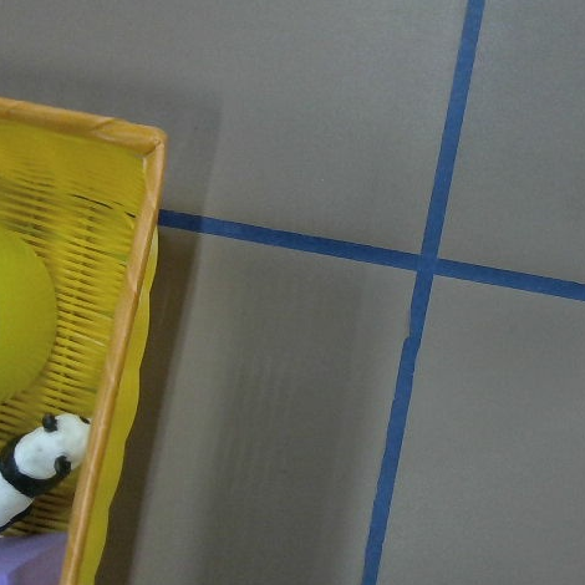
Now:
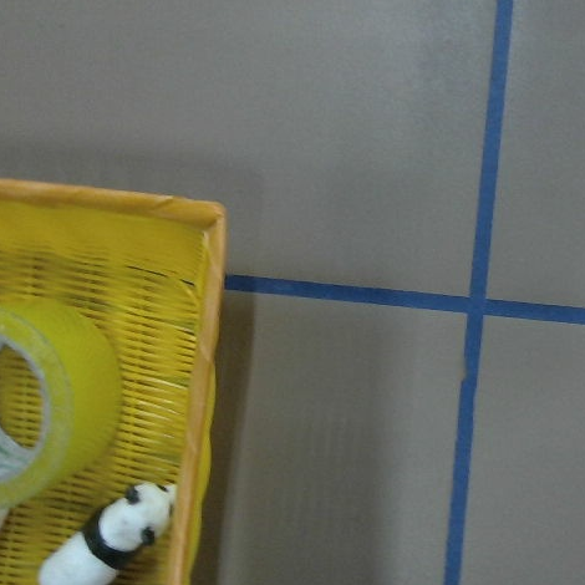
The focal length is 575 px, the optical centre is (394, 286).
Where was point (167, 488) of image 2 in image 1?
[89, 420]
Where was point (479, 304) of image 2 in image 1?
[431, 263]
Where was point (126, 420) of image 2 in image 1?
[59, 351]
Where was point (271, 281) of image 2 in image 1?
[219, 222]
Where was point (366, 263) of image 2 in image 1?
[318, 211]
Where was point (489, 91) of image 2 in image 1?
[460, 44]
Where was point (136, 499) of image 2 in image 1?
[54, 428]
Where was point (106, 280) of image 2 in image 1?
[50, 207]
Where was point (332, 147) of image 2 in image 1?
[294, 89]
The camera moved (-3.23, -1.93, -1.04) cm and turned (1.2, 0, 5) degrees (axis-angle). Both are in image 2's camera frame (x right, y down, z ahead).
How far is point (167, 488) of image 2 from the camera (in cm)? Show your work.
Same point in image 1: (89, 420)
Lens distortion: small
Corrected for the turn = (89, 420) rotated by (-1.2, 0, -5) degrees = (101, 459)
Disparity in x = 101 - 167 = -66 px
Pixels from centre = 101 - 394 = -293 px
Depth = (focal length * move right - pixels from centre * move ahead) / disparity = (575 * (-3.23) - (-293) * (-1.04)) / (-66) = (-1857.25 - 304.72) / (-66) = -2161.97 / (-66) = 32.8 cm
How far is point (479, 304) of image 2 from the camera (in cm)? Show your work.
Same point in image 1: (431, 263)
Lens distortion: small
Corrected for the turn = (431, 263) rotated by (-1.2, 0, -5) degrees = (429, 272)
Disparity in x = 429 - 479 = -50 px
Pixels from centre = 429 - 394 = 35 px
Depth = (focal length * move right - pixels from centre * move ahead) / disparity = (575 * (-3.23) - 35 * (-1.04)) / (-50) = (-1857.25 - (-36.4)) / (-50) = -1820.85 / (-50) = 36.4 cm
